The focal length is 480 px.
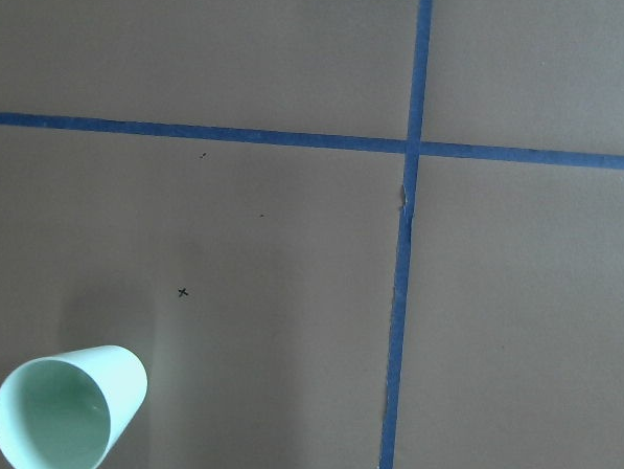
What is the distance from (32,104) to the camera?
376 mm

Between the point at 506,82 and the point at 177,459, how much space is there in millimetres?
378

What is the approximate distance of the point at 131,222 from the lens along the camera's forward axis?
1.221 ft

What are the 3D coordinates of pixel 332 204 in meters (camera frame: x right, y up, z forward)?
(0.016, 0.023, 0.366)

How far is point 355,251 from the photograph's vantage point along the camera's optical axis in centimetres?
36.5

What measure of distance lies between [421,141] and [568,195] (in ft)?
0.374

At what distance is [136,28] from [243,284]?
215mm

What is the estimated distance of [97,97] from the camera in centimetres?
37.4

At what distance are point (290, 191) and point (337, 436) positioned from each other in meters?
0.188

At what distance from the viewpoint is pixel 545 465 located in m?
0.358

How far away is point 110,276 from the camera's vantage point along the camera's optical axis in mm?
373

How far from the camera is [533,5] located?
36.0 cm

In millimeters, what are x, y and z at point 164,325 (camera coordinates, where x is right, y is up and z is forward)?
(-114, -70, 371)

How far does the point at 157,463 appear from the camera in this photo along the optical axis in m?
0.370

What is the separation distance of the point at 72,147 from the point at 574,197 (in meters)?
0.383

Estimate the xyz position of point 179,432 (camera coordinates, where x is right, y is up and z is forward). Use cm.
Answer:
(-10.2, -15.2, 36.9)

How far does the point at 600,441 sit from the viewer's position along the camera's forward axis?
0.356 metres

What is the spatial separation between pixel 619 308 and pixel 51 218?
1.425ft
